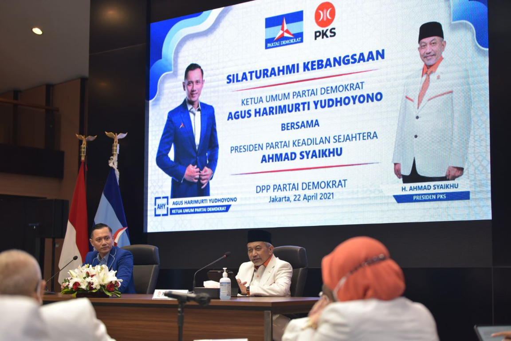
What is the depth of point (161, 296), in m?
3.766
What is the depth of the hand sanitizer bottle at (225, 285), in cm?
359.8
